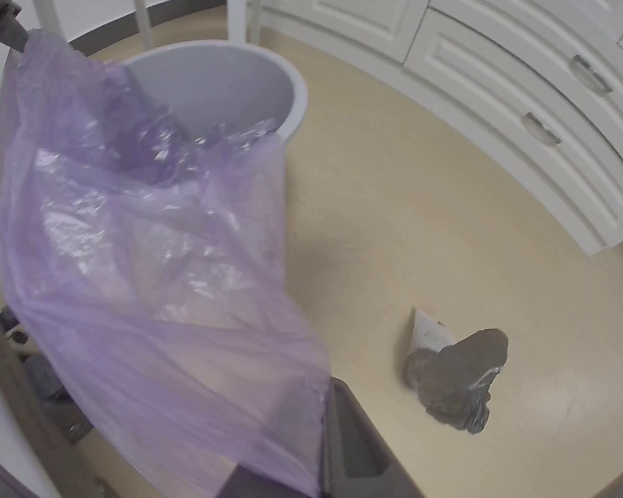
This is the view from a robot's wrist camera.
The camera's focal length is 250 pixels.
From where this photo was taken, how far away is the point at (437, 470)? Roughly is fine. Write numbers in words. twenty-six centimetres
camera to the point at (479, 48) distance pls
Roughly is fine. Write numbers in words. forty-two centimetres
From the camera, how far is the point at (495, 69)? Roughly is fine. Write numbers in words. forty-three centimetres
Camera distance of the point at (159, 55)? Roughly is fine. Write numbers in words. twenty-one centimetres
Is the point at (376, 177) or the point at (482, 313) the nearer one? the point at (482, 313)
